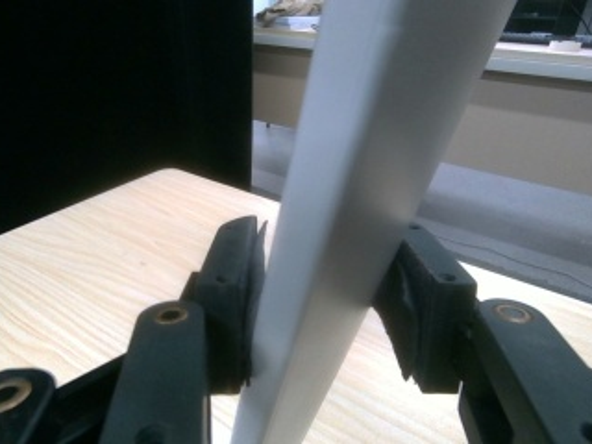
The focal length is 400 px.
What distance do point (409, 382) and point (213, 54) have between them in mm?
1212

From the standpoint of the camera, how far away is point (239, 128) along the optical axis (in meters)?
1.390

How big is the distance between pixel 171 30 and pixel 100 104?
338 mm

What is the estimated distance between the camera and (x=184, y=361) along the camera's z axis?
2.39 inches

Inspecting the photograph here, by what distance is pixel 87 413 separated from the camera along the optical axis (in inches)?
2.53

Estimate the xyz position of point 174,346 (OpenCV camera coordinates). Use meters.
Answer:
(-0.019, 0.020, 0.064)

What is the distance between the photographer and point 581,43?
1.334m

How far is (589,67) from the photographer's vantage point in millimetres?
1171

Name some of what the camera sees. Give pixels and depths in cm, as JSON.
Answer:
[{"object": "long beige desk", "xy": [557, 119], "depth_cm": 130.1}, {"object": "pale wooden table", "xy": [30, 278], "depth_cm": 40.5}]

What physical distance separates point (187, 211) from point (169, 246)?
85 millimetres

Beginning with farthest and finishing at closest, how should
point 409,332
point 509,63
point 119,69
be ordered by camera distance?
point 509,63 → point 119,69 → point 409,332

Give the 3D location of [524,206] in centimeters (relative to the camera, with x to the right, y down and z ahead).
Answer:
(111.9, -7.7, 200.3)

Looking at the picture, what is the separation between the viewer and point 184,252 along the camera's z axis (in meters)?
0.455

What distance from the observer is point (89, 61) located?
3.388 feet

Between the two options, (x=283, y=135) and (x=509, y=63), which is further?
(x=283, y=135)

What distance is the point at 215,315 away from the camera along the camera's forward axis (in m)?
0.076

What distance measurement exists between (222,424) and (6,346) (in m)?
0.203

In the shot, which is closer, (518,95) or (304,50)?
(518,95)
